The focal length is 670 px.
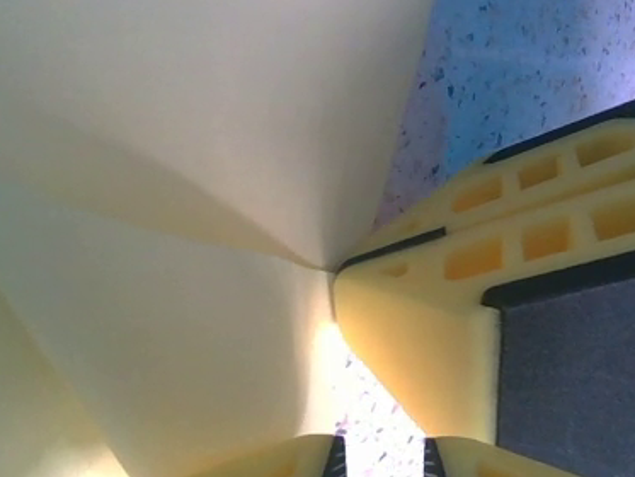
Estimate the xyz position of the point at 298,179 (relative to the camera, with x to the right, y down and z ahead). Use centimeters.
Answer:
(-0.3, -1.0, 11.4)

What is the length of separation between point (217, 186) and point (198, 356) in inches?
1.11

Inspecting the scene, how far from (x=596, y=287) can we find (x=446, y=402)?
32mm

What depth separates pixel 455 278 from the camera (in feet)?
0.347

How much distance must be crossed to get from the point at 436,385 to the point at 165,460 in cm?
4.6

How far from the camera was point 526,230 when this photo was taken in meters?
0.102

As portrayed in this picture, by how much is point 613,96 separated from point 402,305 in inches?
4.89

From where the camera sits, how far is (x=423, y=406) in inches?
4.29

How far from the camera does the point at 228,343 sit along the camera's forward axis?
11.3 centimetres

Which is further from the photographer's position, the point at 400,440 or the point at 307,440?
the point at 400,440

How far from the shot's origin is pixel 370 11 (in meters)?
0.114

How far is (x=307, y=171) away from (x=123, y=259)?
0.114ft

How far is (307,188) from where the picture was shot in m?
0.116

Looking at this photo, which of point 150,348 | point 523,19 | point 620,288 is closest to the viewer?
point 620,288

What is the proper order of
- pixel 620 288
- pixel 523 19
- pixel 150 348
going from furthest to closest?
pixel 523 19 → pixel 150 348 → pixel 620 288

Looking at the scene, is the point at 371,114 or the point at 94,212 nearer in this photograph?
the point at 94,212

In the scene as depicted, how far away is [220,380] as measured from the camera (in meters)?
0.114

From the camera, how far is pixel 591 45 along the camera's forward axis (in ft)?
0.558

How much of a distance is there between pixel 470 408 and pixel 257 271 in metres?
0.041

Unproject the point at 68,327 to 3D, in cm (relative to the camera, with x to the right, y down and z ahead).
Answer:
(-3.3, 1.2, 9.3)

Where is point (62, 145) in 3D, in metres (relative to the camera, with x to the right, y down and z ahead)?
(-0.032, -0.012, 0.086)

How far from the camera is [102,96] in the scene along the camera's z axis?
0.087m

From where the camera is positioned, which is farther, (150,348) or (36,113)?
(150,348)
